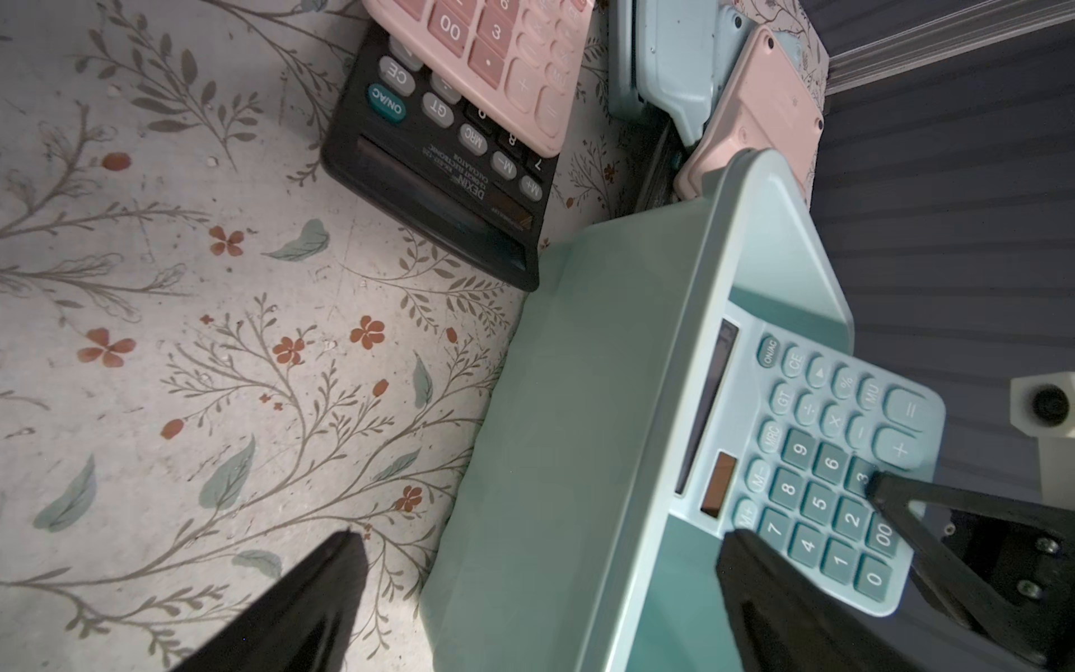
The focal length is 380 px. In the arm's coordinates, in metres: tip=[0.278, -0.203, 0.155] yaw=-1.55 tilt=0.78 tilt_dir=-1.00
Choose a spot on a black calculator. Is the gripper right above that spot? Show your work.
Black calculator: at (416, 150)
Where the gripper would land: (366, 417)
Gap right in the picture: about 0.019 m
Gap up in the picture: about 0.126 m
Picture right, in the arm's axes = (cos(yaw), sin(yaw)) = (cos(-1.55), sin(-1.55)) = (0.021, -1.000)
Picture up, in the arm's axes = (-sin(yaw), cos(yaw)) = (1.000, 0.021)
Move = gap right * picture right + gap up * picture up = 0.019 * (0.021, -1.000) + 0.126 * (1.000, 0.021) = (0.126, -0.016) m
New position = tip + move = (0.278, -0.203) + (0.126, -0.016) = (0.404, -0.219) m
Length of the move = sqrt(0.126^2 + (-0.016)^2) = 0.127 m
Lined up (within 0.02 m)? 0.127 >= 0.02, so no
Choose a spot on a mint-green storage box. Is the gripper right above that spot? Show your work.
Mint-green storage box: at (535, 589)
Where the gripper would land: (366, 417)
Gap right in the picture: about 0.033 m
Gap up in the picture: about -0.051 m
Picture right, in the arm's axes = (cos(yaw), sin(yaw)) = (cos(-1.55), sin(-1.55)) = (0.021, -1.000)
Picture up, in the arm's axes = (-sin(yaw), cos(yaw)) = (1.000, 0.021)
Move = gap right * picture right + gap up * picture up = 0.033 * (0.021, -1.000) + (-0.051) * (1.000, 0.021) = (-0.050, -0.034) m
New position = tip + move = (0.278, -0.203) + (-0.050, -0.034) = (0.228, -0.237) m
Length of the move = sqrt((-0.050)^2 + (-0.034)^2) = 0.060 m
Lined up (within 0.02 m)? 0.060 >= 0.02, so no
